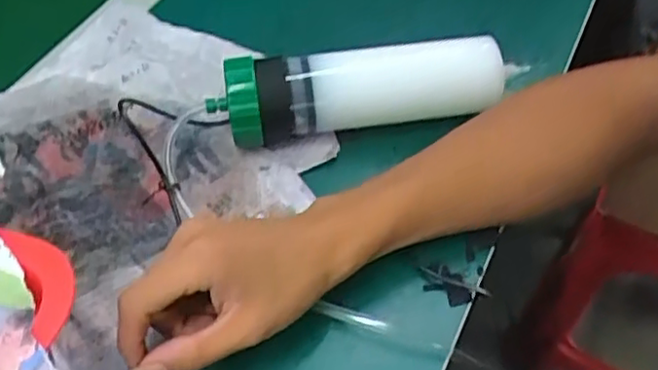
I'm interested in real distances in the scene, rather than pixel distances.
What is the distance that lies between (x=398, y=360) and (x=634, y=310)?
950 mm

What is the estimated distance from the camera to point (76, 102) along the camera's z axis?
488mm

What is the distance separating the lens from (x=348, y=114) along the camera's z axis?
0.459 m

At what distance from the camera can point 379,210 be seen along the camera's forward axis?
373mm

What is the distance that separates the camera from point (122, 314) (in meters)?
0.316

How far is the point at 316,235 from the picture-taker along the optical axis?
1.195 feet

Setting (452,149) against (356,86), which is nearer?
(452,149)

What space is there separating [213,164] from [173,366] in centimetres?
17.1

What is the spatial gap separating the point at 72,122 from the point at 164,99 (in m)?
0.069

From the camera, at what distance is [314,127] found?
45.0cm

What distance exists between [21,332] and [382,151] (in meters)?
0.261

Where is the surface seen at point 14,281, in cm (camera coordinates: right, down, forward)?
(-14.5, 4.5, 30.3)

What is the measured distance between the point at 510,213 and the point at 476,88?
0.349 ft

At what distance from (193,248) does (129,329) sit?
4.9cm

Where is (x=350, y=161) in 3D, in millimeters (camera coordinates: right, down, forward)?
(15, -17, 456)

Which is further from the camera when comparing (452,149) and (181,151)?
(181,151)

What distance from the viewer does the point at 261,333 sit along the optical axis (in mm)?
336

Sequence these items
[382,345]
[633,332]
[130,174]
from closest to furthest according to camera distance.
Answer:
[382,345] → [130,174] → [633,332]

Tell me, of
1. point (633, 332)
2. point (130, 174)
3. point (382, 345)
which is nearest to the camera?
point (382, 345)

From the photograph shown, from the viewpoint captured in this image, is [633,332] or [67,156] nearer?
[67,156]

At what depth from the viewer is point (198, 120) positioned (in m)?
0.475

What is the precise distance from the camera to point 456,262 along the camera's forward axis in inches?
16.03

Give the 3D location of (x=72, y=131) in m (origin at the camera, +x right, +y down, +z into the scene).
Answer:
(-0.185, -0.038, 0.474)
